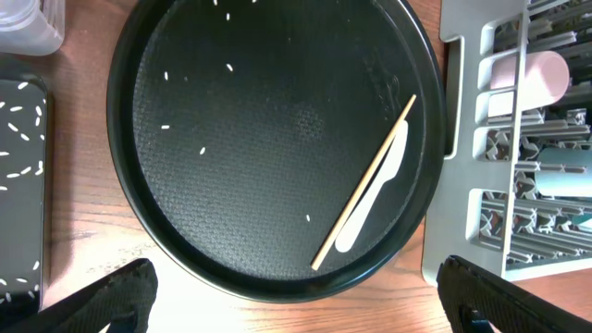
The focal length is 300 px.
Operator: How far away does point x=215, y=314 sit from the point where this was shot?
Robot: Approximately 287 millimetres.
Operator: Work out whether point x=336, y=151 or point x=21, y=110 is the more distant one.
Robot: Point x=336, y=151.
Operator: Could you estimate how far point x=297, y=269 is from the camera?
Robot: Approximately 315 millimetres.
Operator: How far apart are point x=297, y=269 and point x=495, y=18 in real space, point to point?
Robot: Approximately 350 millimetres.
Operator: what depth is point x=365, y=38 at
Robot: Approximately 340 millimetres.
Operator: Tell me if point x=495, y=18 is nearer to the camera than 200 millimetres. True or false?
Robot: False.
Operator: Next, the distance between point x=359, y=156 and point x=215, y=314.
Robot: Approximately 222 millimetres.
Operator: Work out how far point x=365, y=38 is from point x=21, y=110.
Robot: Approximately 322 millimetres.
